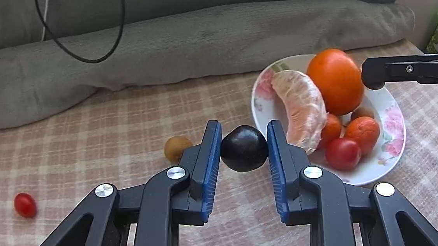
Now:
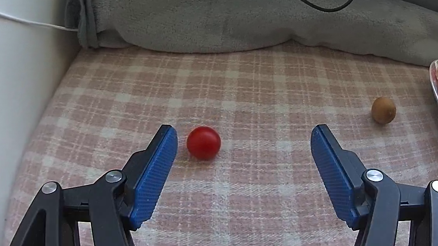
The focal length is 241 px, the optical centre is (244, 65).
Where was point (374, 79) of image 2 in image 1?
[187, 109]
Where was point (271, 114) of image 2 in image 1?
[73, 173]
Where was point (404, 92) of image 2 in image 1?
[229, 114]
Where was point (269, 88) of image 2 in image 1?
[72, 147]
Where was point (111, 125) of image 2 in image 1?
out of view
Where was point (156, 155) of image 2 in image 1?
on the gripper
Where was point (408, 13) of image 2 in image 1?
[225, 19]
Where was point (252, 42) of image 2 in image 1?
[61, 104]
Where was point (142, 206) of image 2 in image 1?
on the gripper
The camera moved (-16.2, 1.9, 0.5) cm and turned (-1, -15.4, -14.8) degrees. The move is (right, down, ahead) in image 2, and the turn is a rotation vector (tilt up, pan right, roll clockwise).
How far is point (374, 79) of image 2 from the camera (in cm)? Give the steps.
Same point in image 1: (187, 109)
Lens distortion: too large to triangulate
Estimated depth ~ 26.4 cm
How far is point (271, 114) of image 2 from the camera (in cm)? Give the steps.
Same point in image 1: (73, 173)
Lens distortion: too large to triangulate
Estimated depth ~ 21.1 cm
